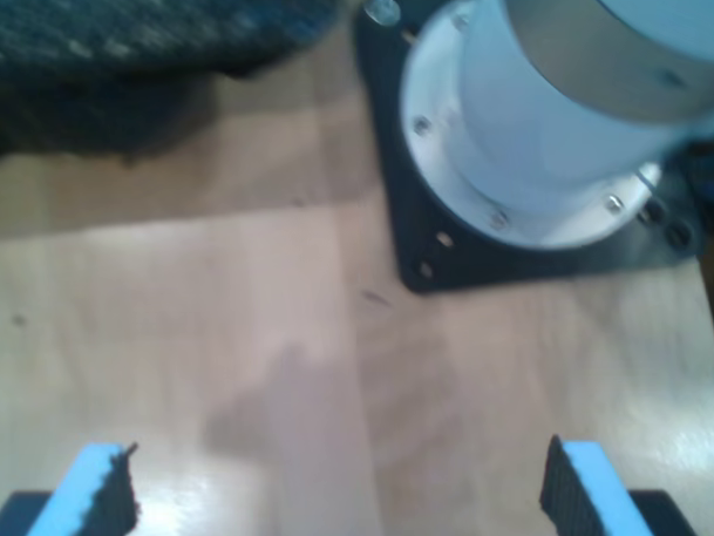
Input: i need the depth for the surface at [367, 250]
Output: approx. 0.331 metres
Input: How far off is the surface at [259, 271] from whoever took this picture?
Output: approx. 0.325 metres
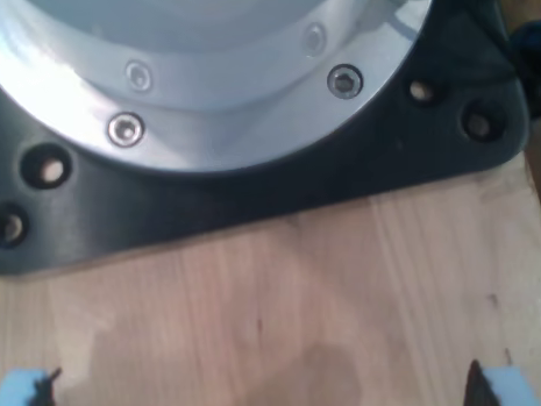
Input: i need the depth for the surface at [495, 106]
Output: approx. 0.181 metres
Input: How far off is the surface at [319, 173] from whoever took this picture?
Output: approx. 0.166 metres
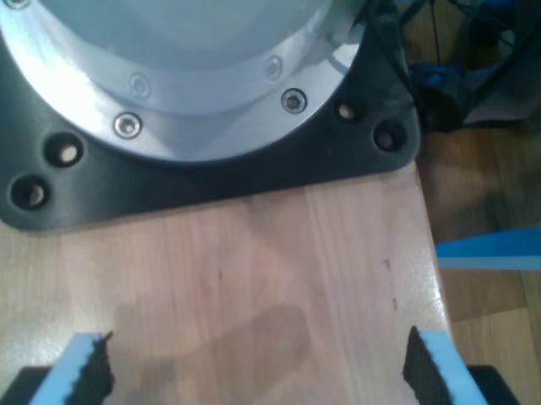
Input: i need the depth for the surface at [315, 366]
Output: approx. 0.179 metres
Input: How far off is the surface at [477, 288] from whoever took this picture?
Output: approx. 0.941 metres
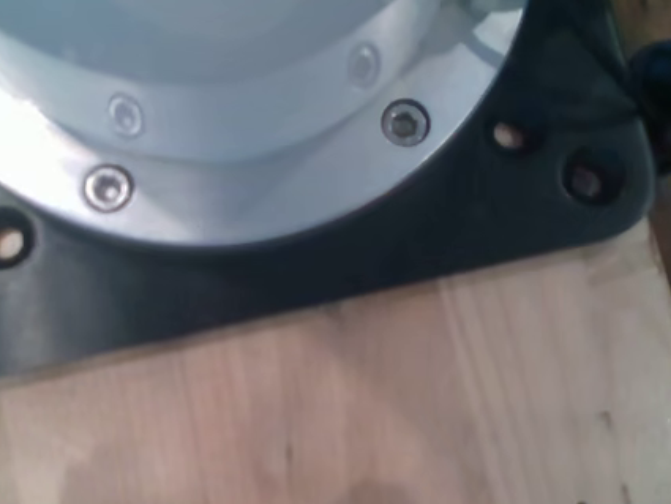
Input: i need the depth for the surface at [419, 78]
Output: approx. 0.136 metres
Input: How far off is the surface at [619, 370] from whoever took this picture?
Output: approx. 0.182 metres
